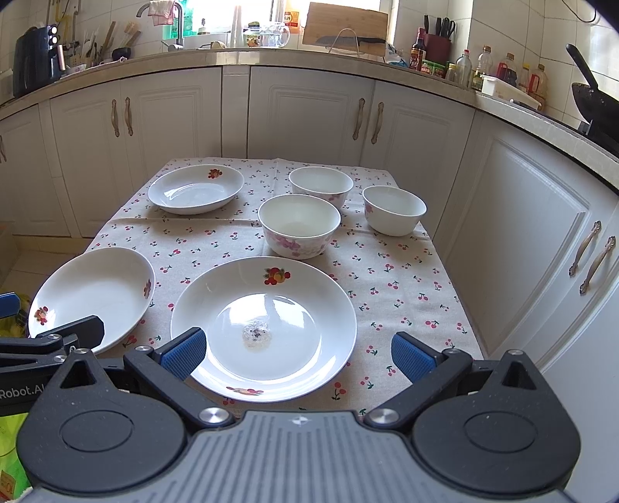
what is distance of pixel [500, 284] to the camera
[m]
about 0.684 meters
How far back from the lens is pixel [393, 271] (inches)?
about 15.1 inches
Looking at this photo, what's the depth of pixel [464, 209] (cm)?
about 88.4 centimeters
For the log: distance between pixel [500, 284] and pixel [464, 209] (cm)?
about 32.0 centimeters
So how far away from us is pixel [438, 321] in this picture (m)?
about 0.319 meters
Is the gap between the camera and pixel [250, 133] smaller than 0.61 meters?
no
